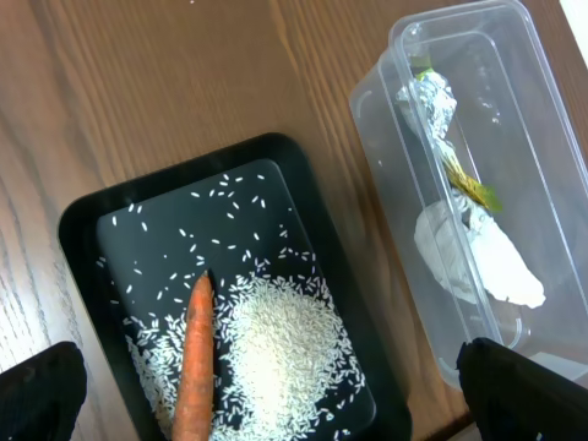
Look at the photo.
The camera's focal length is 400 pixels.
Input: Tell me how far into the scene the orange carrot @ <196, 355> sits, measured from the camera.
A) 2.7 in B) 11.3 in C) 5.5 in D) 1.3 in
Output: B
Input: How far apart are the orange carrot @ <196, 355> and the black tray @ <120, 214> in real space, point to point?
A) 3.0 in B) 4.8 in C) 1.9 in D) 7.6 in
Output: B
Input: From the camera, how far is the point at <466, 423>?
A) 14.7 in B) 6.8 in
Output: A
